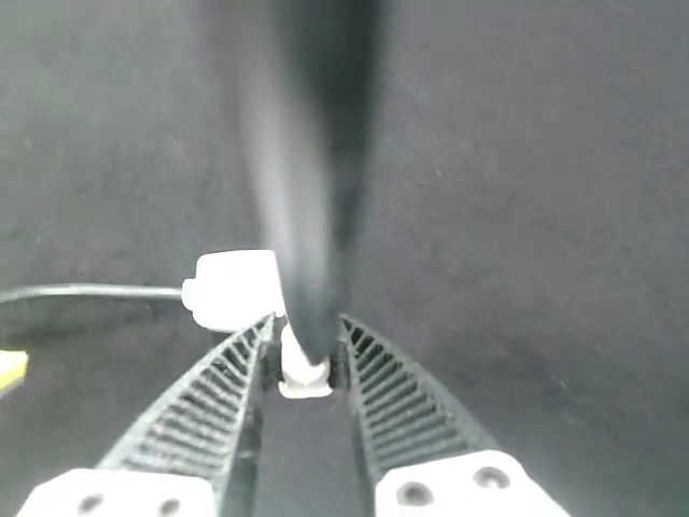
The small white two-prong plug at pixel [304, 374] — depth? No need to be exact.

5 in

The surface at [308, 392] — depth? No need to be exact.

5 in

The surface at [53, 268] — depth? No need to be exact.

8 in

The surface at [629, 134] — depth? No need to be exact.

8 in

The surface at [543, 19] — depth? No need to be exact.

9 in

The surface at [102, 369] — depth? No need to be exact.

8 in

